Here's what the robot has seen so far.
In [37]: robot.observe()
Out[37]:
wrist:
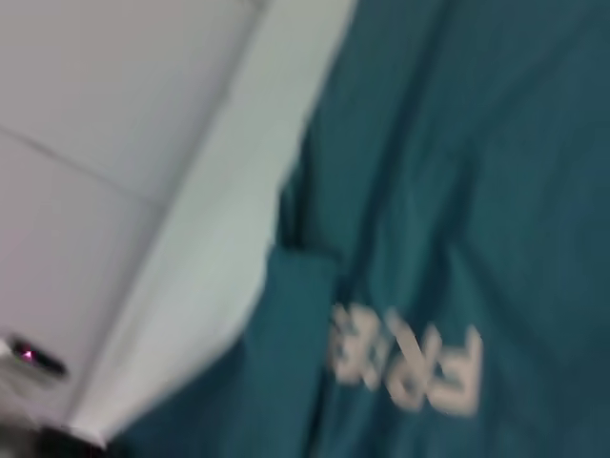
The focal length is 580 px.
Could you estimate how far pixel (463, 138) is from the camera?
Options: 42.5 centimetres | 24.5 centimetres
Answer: 42.5 centimetres
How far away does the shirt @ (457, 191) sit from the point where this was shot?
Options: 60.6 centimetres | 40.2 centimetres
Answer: 40.2 centimetres
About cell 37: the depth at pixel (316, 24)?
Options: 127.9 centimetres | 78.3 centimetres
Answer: 78.3 centimetres
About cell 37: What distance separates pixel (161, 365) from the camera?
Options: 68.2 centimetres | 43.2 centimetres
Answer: 68.2 centimetres
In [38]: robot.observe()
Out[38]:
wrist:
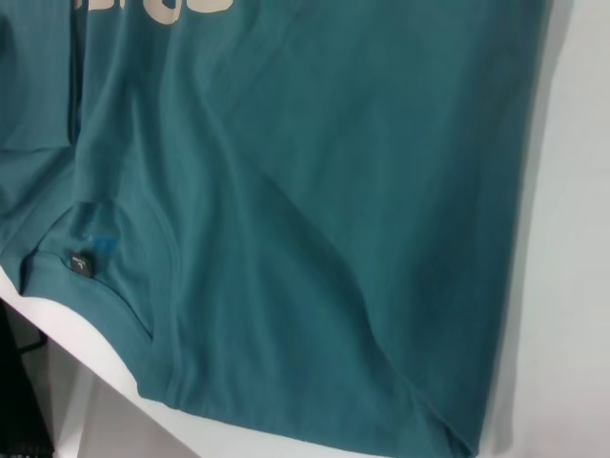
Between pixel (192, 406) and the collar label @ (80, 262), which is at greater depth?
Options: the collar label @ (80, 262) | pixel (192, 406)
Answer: the collar label @ (80, 262)
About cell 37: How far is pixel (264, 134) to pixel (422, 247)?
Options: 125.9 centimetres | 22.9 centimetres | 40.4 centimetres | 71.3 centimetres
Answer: 40.4 centimetres
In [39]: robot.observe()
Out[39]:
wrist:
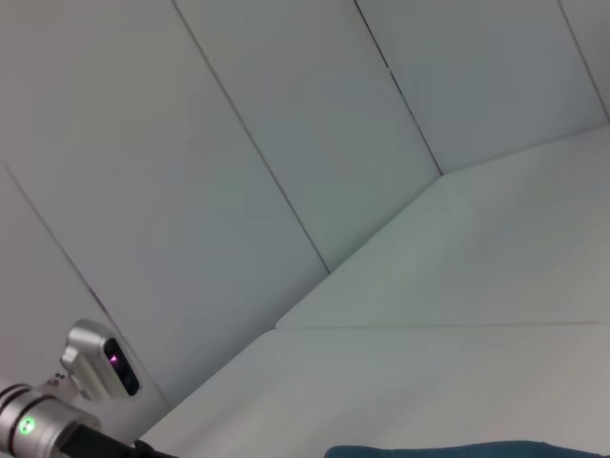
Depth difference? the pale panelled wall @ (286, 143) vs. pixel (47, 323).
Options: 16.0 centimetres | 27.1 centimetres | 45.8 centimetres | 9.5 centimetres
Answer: 27.1 centimetres
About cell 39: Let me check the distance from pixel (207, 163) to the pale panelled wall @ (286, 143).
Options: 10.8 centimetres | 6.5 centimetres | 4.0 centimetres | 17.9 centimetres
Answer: 17.9 centimetres
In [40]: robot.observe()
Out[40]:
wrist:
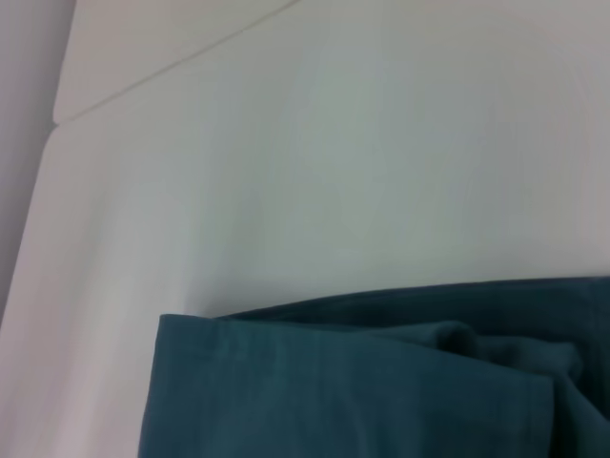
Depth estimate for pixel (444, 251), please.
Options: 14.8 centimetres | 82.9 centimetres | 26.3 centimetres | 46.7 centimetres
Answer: 26.3 centimetres
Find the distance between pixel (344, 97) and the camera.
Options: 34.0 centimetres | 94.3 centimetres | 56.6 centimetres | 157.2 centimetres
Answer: 34.0 centimetres
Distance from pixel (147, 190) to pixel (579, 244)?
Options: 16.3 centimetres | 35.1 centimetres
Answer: 35.1 centimetres
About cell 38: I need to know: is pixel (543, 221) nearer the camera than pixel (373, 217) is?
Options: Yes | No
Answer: Yes
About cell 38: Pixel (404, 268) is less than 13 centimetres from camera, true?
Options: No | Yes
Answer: No
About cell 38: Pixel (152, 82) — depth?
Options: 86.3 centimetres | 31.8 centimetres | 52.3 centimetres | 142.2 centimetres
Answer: 31.8 centimetres
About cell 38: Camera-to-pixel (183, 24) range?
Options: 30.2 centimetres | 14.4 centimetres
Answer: 30.2 centimetres
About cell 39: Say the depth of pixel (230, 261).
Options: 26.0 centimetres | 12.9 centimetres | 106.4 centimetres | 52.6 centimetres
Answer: 106.4 centimetres
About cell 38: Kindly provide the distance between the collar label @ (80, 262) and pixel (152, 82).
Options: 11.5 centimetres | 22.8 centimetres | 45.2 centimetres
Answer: 11.5 centimetres
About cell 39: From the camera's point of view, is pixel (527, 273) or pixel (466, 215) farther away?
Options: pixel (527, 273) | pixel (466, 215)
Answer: pixel (466, 215)
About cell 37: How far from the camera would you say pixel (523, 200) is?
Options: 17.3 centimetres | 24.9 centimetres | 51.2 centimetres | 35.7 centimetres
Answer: 35.7 centimetres
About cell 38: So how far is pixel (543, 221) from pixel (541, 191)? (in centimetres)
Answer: 1.0 centimetres
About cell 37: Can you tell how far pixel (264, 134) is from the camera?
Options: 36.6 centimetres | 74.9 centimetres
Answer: 74.9 centimetres
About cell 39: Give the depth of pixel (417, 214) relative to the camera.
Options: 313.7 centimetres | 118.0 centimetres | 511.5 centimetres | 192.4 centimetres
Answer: 118.0 centimetres
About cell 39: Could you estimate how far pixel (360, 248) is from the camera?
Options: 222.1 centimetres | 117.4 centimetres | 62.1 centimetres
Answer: 117.4 centimetres
